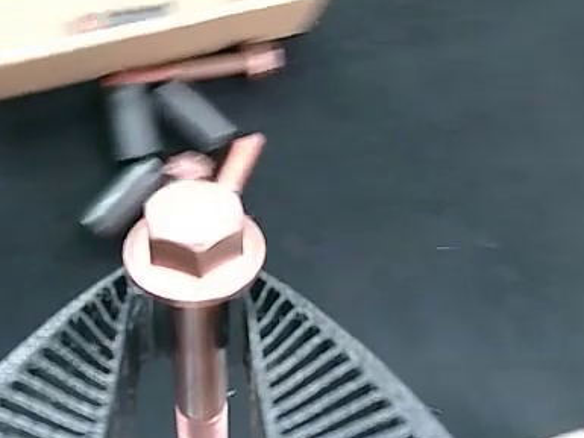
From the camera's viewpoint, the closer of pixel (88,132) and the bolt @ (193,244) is the bolt @ (193,244).
